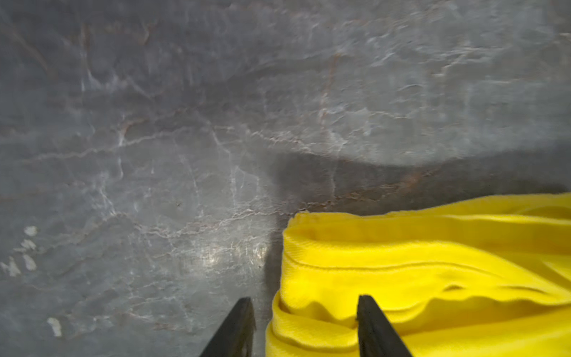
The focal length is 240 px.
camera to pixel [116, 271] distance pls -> about 17.1 centimetres
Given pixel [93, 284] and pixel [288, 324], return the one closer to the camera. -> pixel [288, 324]
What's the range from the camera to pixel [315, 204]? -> about 17.4 centimetres
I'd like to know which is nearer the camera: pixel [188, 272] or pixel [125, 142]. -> pixel [125, 142]
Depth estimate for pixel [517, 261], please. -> about 13.8 centimetres
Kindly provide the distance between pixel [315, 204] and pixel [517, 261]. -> about 12.7 centimetres
